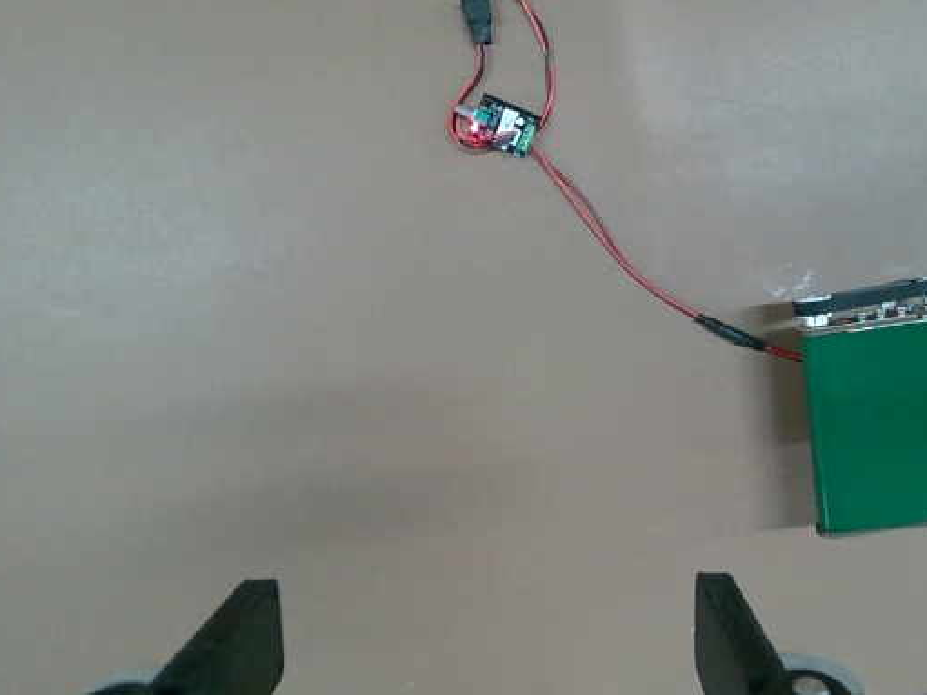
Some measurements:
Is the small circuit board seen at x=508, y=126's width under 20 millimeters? no
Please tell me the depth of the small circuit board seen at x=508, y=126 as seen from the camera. 545 millimeters
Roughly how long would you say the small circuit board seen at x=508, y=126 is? 50 millimeters
